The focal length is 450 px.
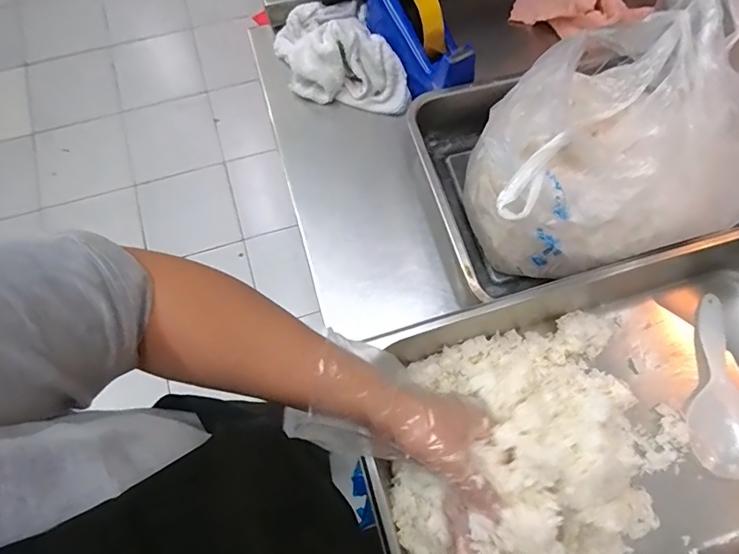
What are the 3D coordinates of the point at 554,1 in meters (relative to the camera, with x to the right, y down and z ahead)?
(0.279, -0.415, 0.675)

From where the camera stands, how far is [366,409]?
33.0cm

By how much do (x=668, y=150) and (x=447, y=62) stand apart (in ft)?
0.900

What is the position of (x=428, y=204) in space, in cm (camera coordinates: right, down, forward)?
(7.8, -9.5, 58.8)

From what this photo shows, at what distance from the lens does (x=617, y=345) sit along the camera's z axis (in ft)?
1.691

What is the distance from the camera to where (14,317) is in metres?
0.198

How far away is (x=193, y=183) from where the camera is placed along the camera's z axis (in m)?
1.672

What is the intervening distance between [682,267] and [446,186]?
0.966 ft

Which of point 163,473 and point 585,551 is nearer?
point 163,473

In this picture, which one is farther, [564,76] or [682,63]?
[682,63]

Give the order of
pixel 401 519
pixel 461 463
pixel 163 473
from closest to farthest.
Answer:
pixel 163 473 < pixel 461 463 < pixel 401 519

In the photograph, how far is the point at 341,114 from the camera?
648mm

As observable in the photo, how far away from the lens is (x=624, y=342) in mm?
516

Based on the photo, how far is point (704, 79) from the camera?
16.71 inches

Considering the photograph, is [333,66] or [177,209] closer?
[333,66]

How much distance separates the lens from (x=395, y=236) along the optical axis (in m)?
0.582

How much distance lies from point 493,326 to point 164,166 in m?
1.659

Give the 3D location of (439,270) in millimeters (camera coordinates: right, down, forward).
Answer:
(88, -8, 559)

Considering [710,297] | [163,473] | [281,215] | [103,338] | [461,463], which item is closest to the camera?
[163,473]

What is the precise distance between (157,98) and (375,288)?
1.613 meters

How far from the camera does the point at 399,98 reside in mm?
634

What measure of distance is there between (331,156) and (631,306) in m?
0.432

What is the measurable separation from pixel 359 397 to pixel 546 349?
0.265 metres
